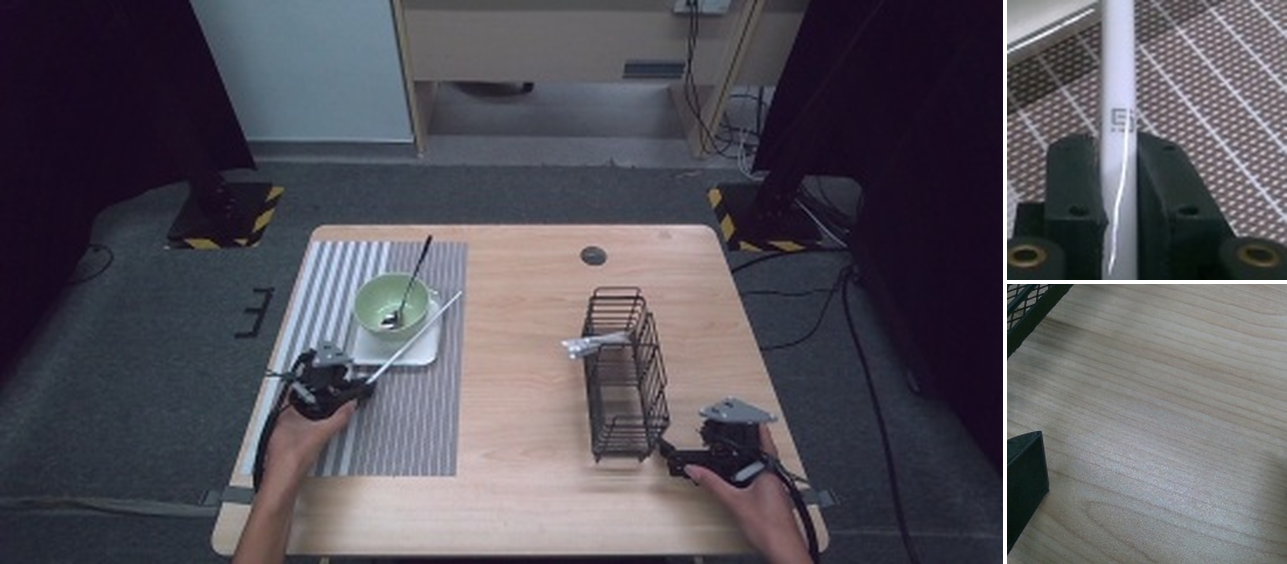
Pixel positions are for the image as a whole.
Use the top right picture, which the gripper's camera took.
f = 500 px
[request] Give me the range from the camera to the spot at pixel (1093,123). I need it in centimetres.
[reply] The camera is 12.7 centimetres from the spot at pixel (1093,123).
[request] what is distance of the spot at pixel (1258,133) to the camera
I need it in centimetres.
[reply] 13.6 centimetres.
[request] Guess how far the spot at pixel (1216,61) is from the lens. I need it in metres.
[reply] Around 0.143 metres.
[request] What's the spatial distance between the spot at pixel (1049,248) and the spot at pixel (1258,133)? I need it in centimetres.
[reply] I'd say 8.0 centimetres.
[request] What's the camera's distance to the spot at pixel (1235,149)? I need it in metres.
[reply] I'd say 0.133 metres.
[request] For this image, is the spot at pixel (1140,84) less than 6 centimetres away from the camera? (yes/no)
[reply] No.
